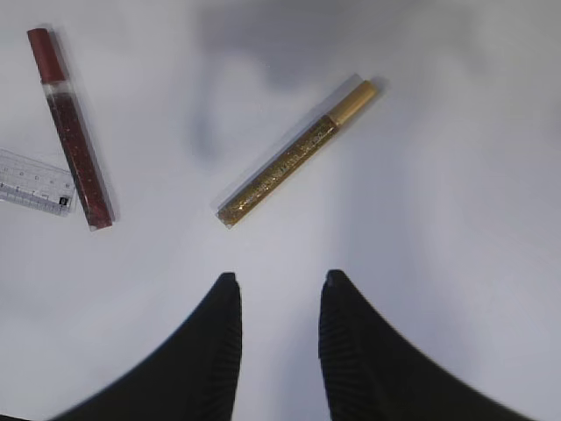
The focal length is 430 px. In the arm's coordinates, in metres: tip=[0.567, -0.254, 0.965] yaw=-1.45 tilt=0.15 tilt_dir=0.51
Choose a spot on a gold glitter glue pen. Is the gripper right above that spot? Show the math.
Gold glitter glue pen: pixel (326, 127)
Spot straight below the gripper: (288, 162)
Error right in the image ≈ 0.024 m
Error up in the image ≈ 0.022 m
Image right, in the arm's axes = (cos(yaw), sin(yaw)) = (cos(-1.45), sin(-1.45)) = (0.121, -0.993)
Image up, in the arm's axes = (-sin(yaw), cos(yaw)) = (0.993, 0.121)
Move = error right * image right + error up * image up = 0.024 * (0.121, -0.993) + 0.022 * (0.993, 0.121) = (0.025, -0.021) m
Target = tip + move = (0.567, -0.254) + (0.025, -0.021) = (0.592, -0.275) m
Distance to move = sqrt(0.025^2 + (-0.021)^2) = 0.033 m
Lined up (within 0.02 m)? 0.033 >= 0.02, so no
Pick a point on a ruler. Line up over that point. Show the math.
Ruler: pixel (33, 184)
Spot straight below the gripper: (288, 162)
Error right in the image ≈ -0.173 m
Error up in the image ≈ -0.017 m
Image right, in the arm's axes = (cos(yaw), sin(yaw)) = (cos(-1.45), sin(-1.45)) = (0.121, -0.993)
Image up, in the arm's axes = (-sin(yaw), cos(yaw)) = (0.993, 0.121)
Move = error right * image right + error up * image up = -0.173 * (0.121, -0.993) + (-0.017) * (0.993, 0.121) = (-0.038, 0.170) m
Target = tip + move = (0.567, -0.254) + (-0.038, 0.170) = (0.529, -0.084) m
Distance to move = sqrt((-0.038)^2 + 0.170^2) = 0.174 m
Lined up already (within 0.02 m)? 0.174 >= 0.02, so no
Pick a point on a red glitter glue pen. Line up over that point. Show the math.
Red glitter glue pen: pixel (59, 92)
Spot straight below the gripper: (288, 162)
Error right in the image ≈ -0.147 m
Error up in the image ≈ 0.043 m
Image right, in the arm's axes = (cos(yaw), sin(yaw)) = (cos(-1.45), sin(-1.45)) = (0.121, -0.993)
Image up, in the arm's axes = (-sin(yaw), cos(yaw)) = (0.993, 0.121)
Move = error right * image right + error up * image up = -0.147 * (0.121, -0.993) + 0.043 * (0.993, 0.121) = (0.025, 0.151) m
Target = tip + move = (0.567, -0.254) + (0.025, 0.151) = (0.592, -0.103) m
Distance to move = sqrt(0.025^2 + 0.151^2) = 0.153 m
Lined up already (within 0.02 m)? 0.153 >= 0.02, so no
